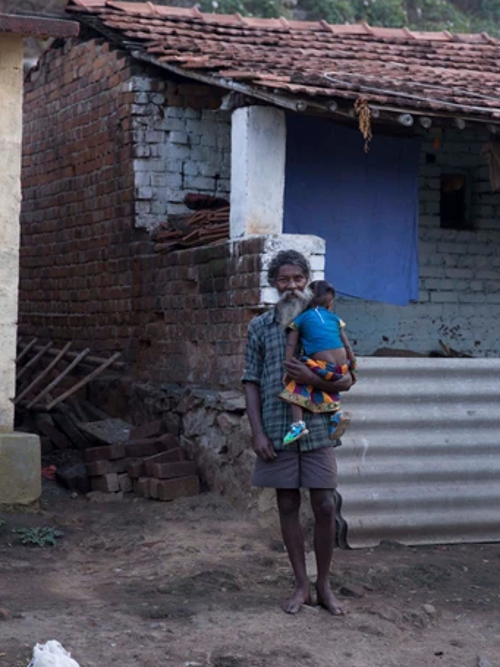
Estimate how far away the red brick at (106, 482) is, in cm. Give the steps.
Opposite edges: (90, 482), (119, 482)
Physical span ≈ 20.9 cm
Span in pixels = 119 - 90 = 29 px
Focal length ≈ 1140 px
Distance from the camera = focal length * physical span / span in pixels = 1140 * 20.9 / 29 = 821.6 cm
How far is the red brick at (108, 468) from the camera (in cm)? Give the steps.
Opposite edges: (85, 469), (126, 464)
Physical span ≈ 29.1 cm
Span in pixels = sqrt((126 - 85)^2 + (469 - 464)^2) = 41 px
Distance from the camera = focal length * physical span / span in pixels = 1140 * 29.1 / 41 = 809.1 cm
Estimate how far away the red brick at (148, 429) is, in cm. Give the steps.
Opposite edges: (129, 435), (162, 427)
Physical span ≈ 26.0 cm
Span in pixels = sqrt((162 - 129)^2 + (435 - 427)^2) = 34 px
Distance from the camera = focal length * physical span / span in pixels = 1140 * 26.0 / 34 = 871.8 cm
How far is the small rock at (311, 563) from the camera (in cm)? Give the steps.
Opposite edges: (310, 550), (312, 581)
Physical span ≈ 16.6 cm
Span in pixels = sqrt((312 - 310)^2 + (581 - 550)^2) = 31 px
Distance from the camera = focal length * physical span / span in pixels = 1140 * 16.6 / 31 = 610.5 cm
